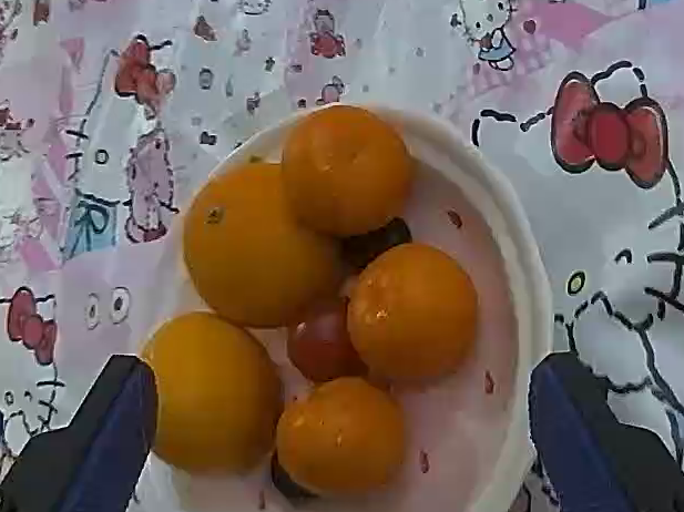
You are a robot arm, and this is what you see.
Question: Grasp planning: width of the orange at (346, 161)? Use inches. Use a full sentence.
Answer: From the image, the width of the orange at (346, 161) is estimated at 1.7 in.

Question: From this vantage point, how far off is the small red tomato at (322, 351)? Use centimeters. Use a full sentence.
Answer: The z-distance from the camera to the small red tomato at (322, 351) is 23.6 cm.

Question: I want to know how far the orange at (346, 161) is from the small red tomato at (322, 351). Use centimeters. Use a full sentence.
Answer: The orange at (346, 161) and the small red tomato at (322, 351) sit about 6.7 cm from each other.

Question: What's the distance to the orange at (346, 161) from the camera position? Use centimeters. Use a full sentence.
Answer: The distance between the lens and the orange at (346, 161) is 22.5 cm.

